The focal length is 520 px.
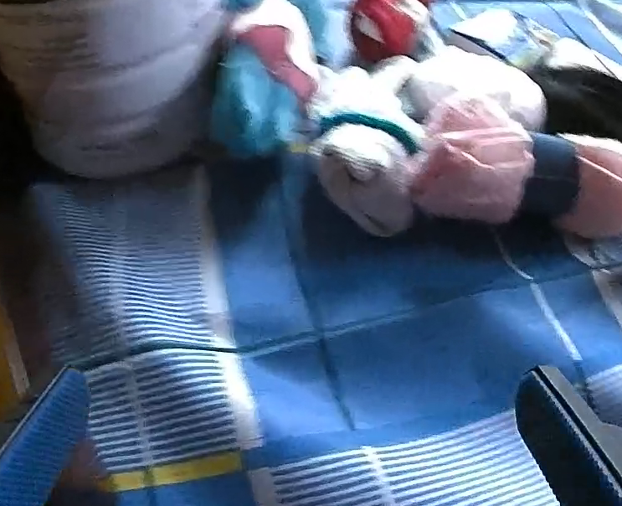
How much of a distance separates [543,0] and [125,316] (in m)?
0.416

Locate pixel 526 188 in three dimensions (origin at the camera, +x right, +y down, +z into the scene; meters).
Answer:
(0.097, -0.028, 0.216)

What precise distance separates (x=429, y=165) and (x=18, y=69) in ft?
0.621

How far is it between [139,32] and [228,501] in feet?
0.607

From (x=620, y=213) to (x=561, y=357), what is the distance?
0.078m

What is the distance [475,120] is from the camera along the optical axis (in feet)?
0.676

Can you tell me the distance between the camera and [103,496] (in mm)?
155

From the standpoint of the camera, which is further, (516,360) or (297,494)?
(516,360)

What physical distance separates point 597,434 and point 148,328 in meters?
0.161

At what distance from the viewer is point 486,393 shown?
19.1 centimetres

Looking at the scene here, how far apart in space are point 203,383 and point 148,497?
1.88 inches

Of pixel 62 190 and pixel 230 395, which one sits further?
pixel 62 190

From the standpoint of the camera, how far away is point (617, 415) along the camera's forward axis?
179 mm

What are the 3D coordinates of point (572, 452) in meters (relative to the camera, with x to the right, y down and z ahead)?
(0.048, 0.038, 0.082)

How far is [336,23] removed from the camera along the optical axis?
34.0 centimetres

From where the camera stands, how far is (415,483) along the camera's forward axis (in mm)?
163

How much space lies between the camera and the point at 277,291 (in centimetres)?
21.6

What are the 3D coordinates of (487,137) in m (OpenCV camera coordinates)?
(0.075, -0.048, 0.206)

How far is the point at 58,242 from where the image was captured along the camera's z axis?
0.722ft

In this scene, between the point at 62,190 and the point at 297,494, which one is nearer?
the point at 297,494

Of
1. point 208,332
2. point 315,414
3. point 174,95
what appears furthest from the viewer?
point 174,95

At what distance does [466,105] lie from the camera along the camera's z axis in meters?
0.206

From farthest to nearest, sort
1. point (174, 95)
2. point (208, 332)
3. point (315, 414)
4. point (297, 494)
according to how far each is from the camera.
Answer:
point (174, 95) → point (208, 332) → point (315, 414) → point (297, 494)
